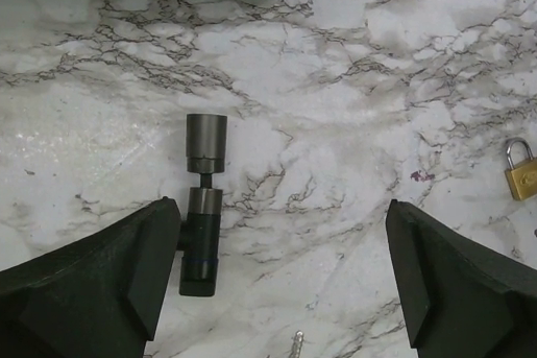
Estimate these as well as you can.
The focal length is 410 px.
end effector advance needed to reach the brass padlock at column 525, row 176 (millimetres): 154
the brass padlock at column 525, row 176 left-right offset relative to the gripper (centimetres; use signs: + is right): 22.1
